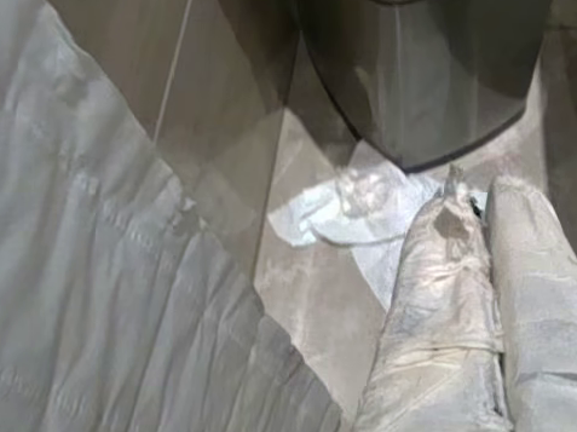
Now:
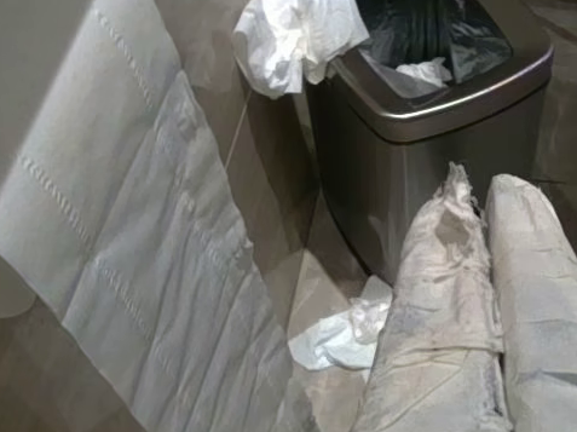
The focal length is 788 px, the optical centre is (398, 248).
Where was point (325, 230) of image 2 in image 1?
[308, 85]
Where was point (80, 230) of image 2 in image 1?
out of view
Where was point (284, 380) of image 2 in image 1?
[254, 327]
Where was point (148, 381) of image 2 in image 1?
out of view
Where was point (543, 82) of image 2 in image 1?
out of view
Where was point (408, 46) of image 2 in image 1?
out of view
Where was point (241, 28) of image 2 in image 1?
out of view
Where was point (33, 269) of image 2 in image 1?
out of view
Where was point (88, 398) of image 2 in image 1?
hidden
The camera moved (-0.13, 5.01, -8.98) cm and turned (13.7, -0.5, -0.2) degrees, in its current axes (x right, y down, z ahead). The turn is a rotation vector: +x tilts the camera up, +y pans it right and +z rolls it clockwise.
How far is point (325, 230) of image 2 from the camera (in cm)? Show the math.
Match in image 1: (308, 85)
Lens distortion: small
Without the rotation = (308, 85) rotated by (-13.7, 0.5, 0.2) degrees = (317, 275)
Parallax in y = 275 - 230 = 45 px
Pixels from centre = 275 - 248 = 27 px
Depth = (focal length * move down - pixels from centre * move ahead) / parallax = (788 * 5.01 - 27 * (-8.98)) / 45 = (3947.88 - (-242.46)) / 45 = 4190.34 / 45 = 93.1 cm
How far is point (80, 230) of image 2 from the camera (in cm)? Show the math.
Match in image 1: out of view, so can't triangulate
Depth by eye ≈ 21.9 cm
